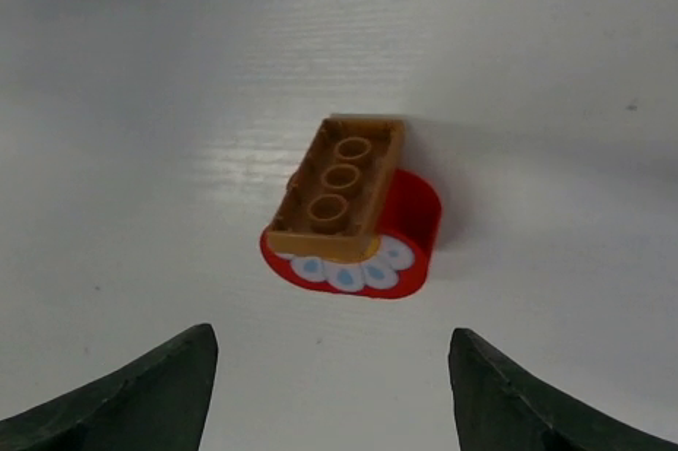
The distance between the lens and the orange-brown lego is 195 mm.
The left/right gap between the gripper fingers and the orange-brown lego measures 3 mm to the left.
